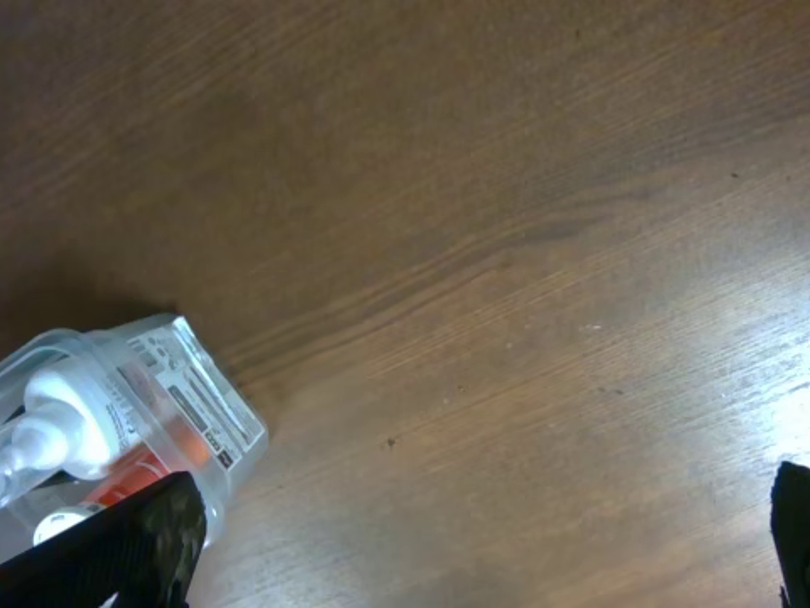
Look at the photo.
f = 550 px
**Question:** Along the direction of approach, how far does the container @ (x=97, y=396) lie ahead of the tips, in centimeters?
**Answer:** Along where the gripper points, the separation between its tips and the container @ (x=97, y=396) is 14.5 cm.

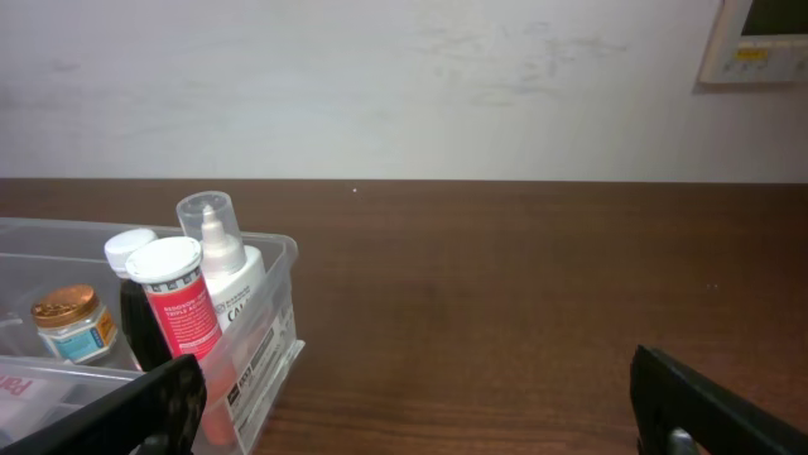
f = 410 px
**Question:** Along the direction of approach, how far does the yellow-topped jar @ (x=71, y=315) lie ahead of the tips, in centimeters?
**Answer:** Along where the gripper points, the separation between its tips and the yellow-topped jar @ (x=71, y=315) is 17.3 cm.

